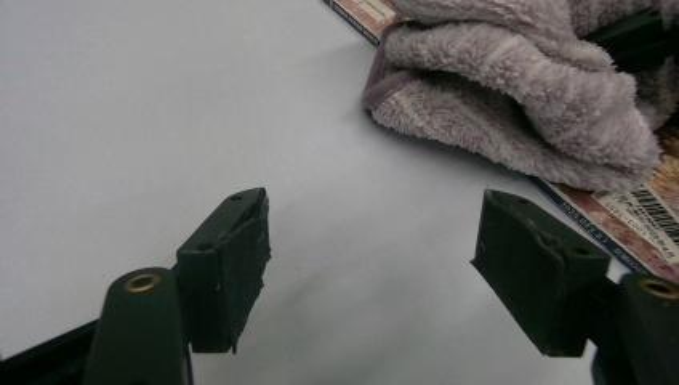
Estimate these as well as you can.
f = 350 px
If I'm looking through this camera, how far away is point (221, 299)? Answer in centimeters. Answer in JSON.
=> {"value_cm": 6.9}
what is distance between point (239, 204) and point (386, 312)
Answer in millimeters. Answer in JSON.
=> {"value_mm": 64}
